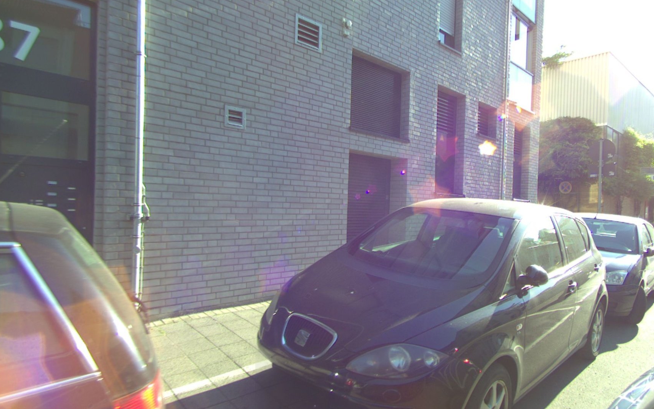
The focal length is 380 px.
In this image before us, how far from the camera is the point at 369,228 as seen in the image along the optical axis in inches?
141

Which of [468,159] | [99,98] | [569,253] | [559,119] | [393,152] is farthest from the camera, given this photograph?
[559,119]

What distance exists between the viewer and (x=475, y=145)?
9035 millimetres

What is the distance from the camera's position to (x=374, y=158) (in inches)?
291

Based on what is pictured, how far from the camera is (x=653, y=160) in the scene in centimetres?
2144

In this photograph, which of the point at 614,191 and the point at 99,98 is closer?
the point at 99,98

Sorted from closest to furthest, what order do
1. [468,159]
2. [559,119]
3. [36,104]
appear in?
[36,104] → [468,159] → [559,119]

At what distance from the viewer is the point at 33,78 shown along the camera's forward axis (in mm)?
3757

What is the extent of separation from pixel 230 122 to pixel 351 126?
7.28 ft

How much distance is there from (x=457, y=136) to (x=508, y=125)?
226 centimetres

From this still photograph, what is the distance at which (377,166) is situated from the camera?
742cm

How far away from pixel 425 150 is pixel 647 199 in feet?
73.7

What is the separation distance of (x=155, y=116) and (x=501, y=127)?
8.58 meters

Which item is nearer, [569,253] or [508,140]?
[569,253]

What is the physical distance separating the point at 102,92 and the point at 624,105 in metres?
24.5

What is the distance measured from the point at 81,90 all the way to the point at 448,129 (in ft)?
23.7

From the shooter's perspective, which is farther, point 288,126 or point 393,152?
point 393,152

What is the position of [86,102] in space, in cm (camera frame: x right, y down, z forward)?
(-257, -105, 405)

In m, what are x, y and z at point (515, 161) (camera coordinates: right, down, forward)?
(5.79, -1.28, 11.65)

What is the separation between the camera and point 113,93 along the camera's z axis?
13.2 ft

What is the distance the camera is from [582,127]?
758 inches

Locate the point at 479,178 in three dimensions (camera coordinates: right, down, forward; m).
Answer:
(3.71, -0.61, 9.23)

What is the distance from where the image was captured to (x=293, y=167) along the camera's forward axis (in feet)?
18.3
